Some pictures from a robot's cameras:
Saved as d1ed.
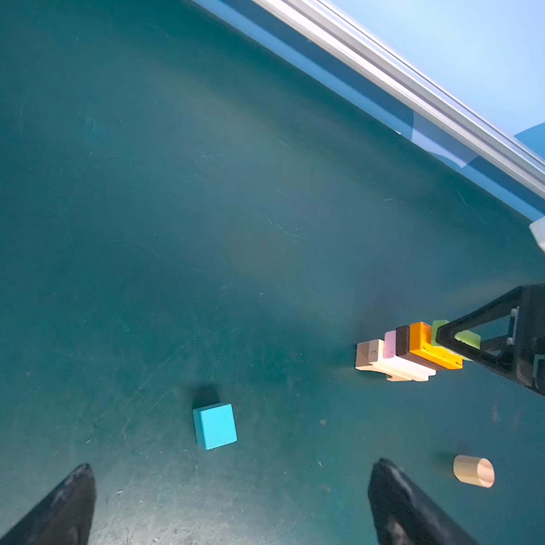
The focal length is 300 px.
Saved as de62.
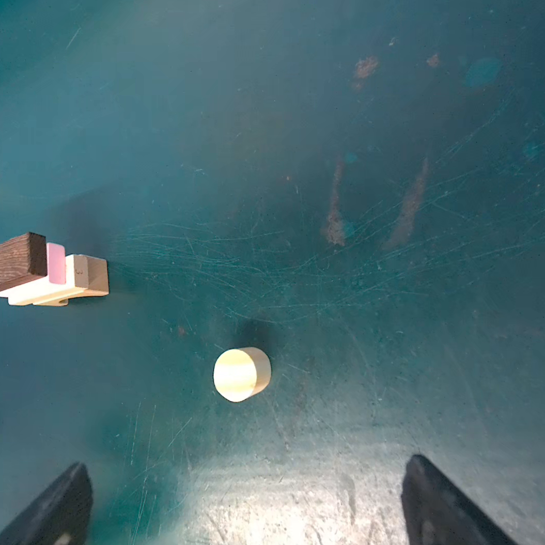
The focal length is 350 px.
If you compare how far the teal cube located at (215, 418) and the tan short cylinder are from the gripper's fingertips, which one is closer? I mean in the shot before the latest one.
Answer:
The teal cube.
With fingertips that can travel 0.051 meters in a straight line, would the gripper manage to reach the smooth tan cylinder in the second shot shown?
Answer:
No.
